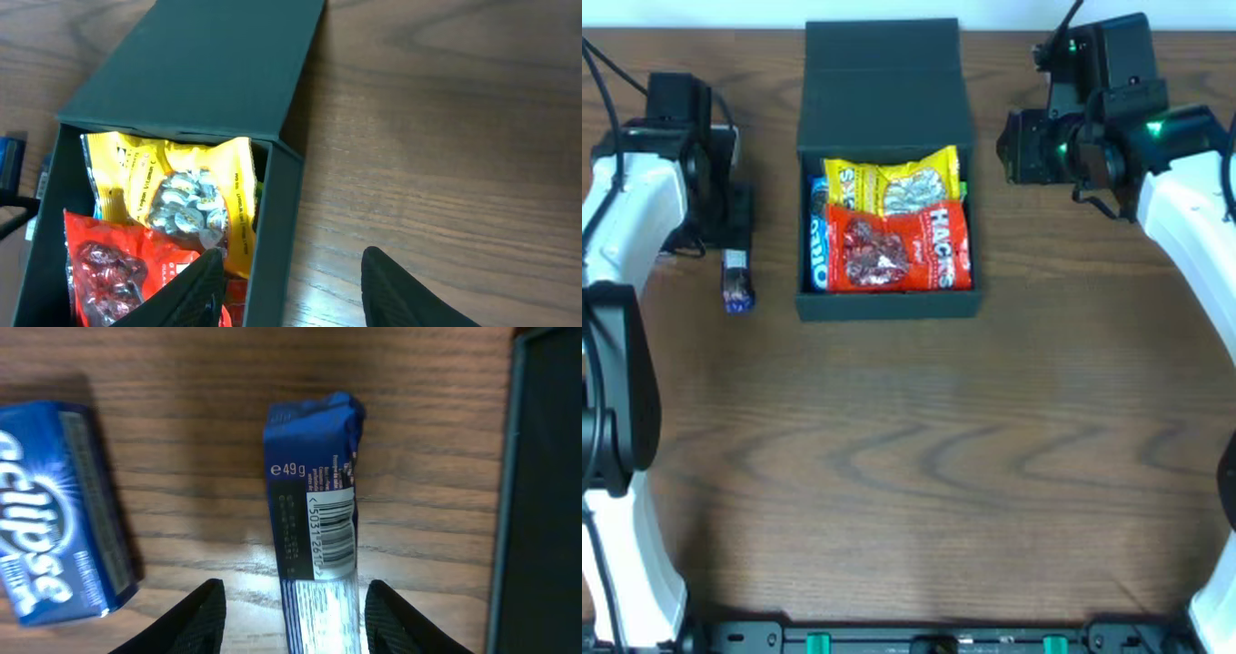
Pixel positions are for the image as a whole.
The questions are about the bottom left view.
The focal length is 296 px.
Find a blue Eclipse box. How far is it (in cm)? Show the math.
Position in the image: (54, 549)
Edges: (41, 401), (77, 620)
Span in the image = sqrt((77 - 41)^2 + (620 - 401)^2) = 222 px
True span ≈ 7.7 cm
Depth = focal length * true span / span in the image = 296 * 7.7 / 222 = 10.3 cm
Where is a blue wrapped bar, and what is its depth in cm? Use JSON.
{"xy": [313, 509], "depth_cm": 9.4}
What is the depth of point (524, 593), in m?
0.123
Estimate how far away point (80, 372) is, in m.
0.111
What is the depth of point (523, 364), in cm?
11.1
